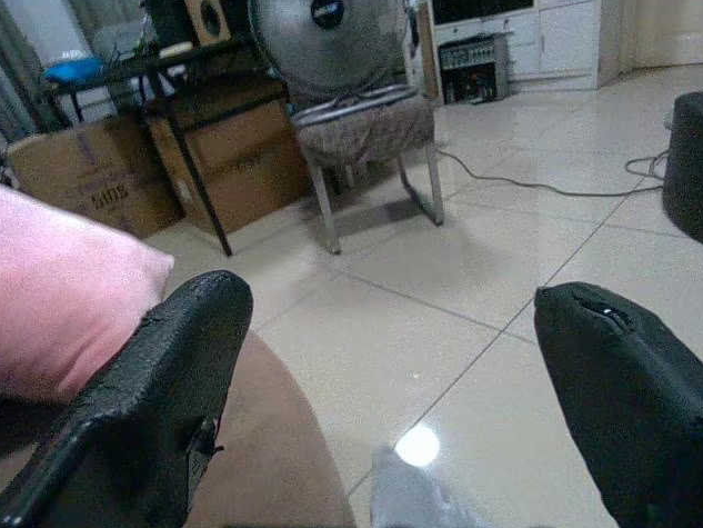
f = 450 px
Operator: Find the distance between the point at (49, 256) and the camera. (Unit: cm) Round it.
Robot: About 46 centimeters.
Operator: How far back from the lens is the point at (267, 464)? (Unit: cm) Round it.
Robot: About 40 centimeters.
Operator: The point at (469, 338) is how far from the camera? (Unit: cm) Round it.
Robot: About 102 centimeters.
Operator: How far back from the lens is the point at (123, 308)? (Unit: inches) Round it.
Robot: About 19 inches.
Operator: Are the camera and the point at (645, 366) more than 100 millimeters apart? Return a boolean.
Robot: False
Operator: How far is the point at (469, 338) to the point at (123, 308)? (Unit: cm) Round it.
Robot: About 74 centimeters.
